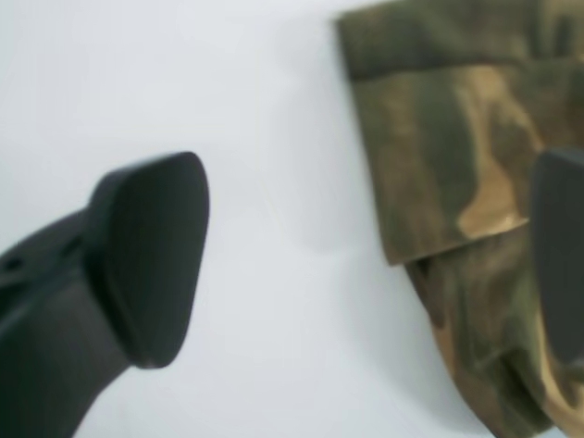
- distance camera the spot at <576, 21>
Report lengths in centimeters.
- roughly 16.2 centimeters
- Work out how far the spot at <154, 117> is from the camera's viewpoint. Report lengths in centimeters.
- roughly 19.2 centimeters
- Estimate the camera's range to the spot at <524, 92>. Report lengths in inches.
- roughly 6.6 inches
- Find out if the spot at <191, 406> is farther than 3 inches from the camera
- yes
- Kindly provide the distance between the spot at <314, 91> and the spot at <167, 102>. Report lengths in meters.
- roughly 0.052 meters
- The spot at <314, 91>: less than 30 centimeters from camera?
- yes
